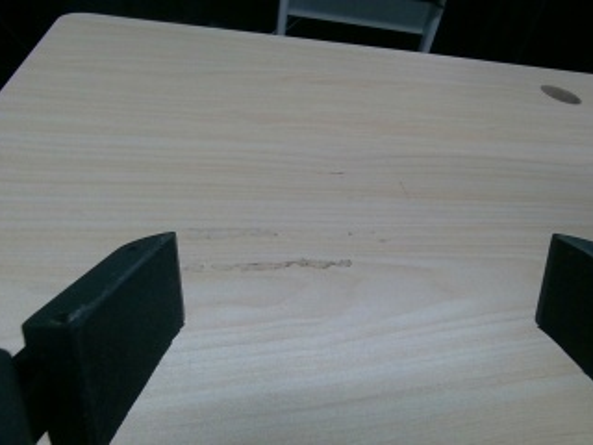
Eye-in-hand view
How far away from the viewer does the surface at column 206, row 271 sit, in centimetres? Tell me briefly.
The surface at column 206, row 271 has a depth from the camera of 20.8 centimetres.

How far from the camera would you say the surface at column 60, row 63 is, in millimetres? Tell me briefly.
The surface at column 60, row 63 is at a depth of 341 millimetres.

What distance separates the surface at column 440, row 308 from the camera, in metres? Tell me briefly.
The camera sees the surface at column 440, row 308 at a depth of 0.207 metres.

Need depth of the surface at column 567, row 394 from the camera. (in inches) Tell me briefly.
In this image, the depth of the surface at column 567, row 394 is roughly 7.1 inches.

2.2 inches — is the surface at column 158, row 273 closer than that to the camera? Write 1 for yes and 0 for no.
0

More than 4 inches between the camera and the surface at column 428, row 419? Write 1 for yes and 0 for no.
1

